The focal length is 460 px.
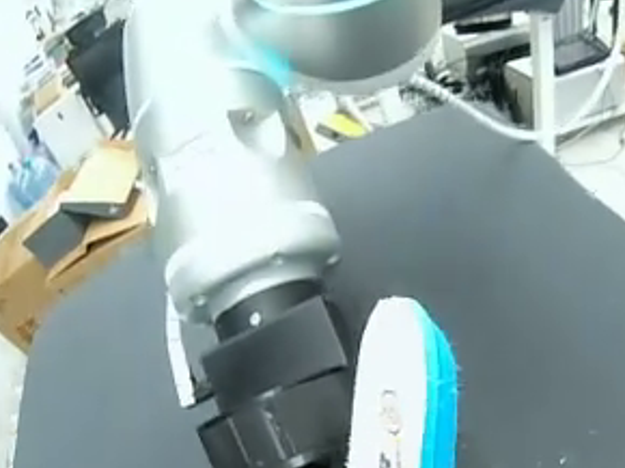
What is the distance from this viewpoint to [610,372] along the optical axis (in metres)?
0.24

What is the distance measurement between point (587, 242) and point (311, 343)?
0.25 meters

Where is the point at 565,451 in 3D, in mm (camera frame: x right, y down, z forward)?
(146, 126, 214)

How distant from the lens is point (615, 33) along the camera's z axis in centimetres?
176.0

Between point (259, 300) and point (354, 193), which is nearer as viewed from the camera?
point (259, 300)

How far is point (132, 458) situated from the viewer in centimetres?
34.2

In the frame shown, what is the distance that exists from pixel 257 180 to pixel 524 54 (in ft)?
6.44

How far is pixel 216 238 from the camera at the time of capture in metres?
0.21

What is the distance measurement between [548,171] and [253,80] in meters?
0.29

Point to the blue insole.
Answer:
(406,428)

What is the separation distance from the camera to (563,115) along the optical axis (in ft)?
4.79

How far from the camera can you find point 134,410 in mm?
379

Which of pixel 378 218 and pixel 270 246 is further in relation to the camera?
pixel 378 218

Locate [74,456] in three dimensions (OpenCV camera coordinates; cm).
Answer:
(-25.3, 19.9, 37.4)

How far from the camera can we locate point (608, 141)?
1.50 m

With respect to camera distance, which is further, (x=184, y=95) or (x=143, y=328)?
(x=143, y=328)

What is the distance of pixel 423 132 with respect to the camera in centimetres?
50.7

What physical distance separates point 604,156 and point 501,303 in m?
1.52
